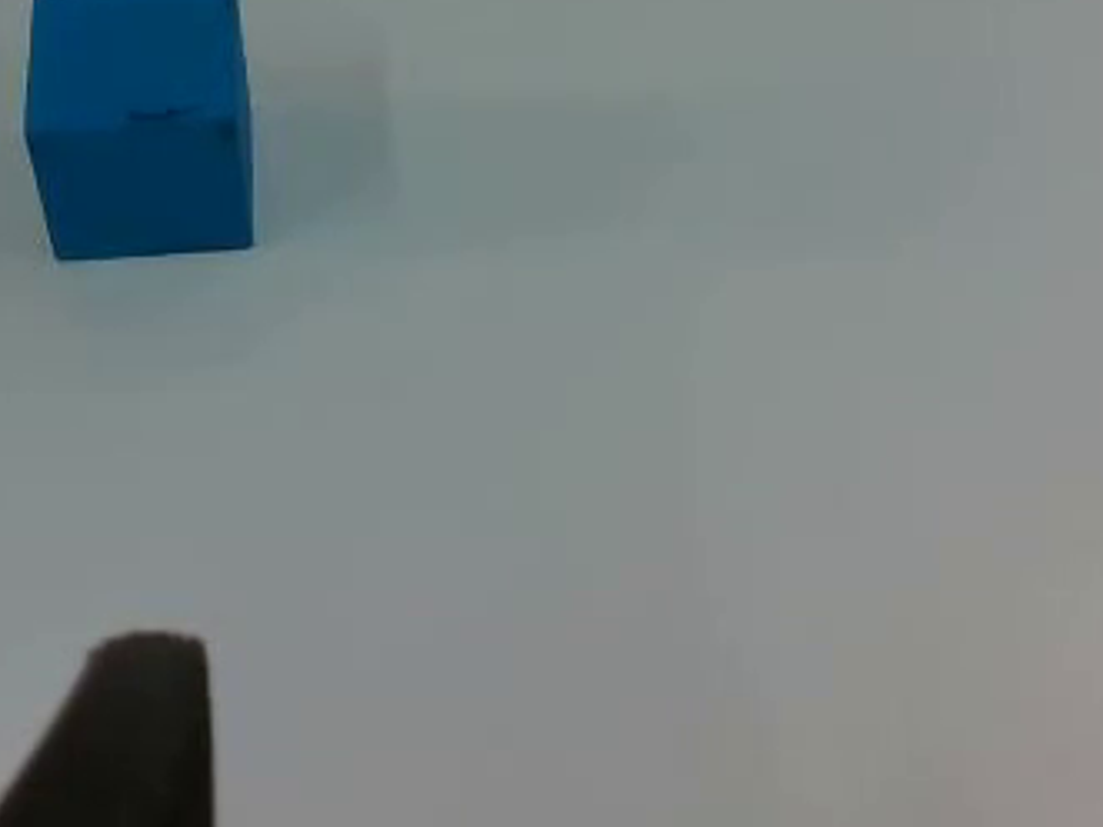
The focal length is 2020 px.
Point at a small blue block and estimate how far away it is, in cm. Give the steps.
Pixel: (134, 71)
Edge pixels: (24, 124), (247, 109)
Size in the image = sqrt((247 - 24)^2 + (124 - 109)^2) = 224 px
Real size: about 5.1 cm
Distance = focal length * real size / size in the image = 2020 * 5.1 / 224 = 46.0 cm
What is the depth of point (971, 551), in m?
0.43
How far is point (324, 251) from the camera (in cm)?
49.9
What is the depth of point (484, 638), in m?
0.43
